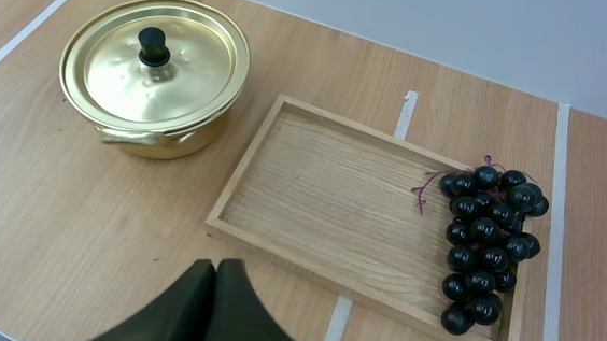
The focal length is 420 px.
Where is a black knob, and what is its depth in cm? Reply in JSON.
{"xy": [153, 55], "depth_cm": 36.6}
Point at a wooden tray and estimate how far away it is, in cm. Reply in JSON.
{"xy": [319, 198], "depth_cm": 38.8}
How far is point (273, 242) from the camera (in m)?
0.363
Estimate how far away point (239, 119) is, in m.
0.441
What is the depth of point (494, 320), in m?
0.300
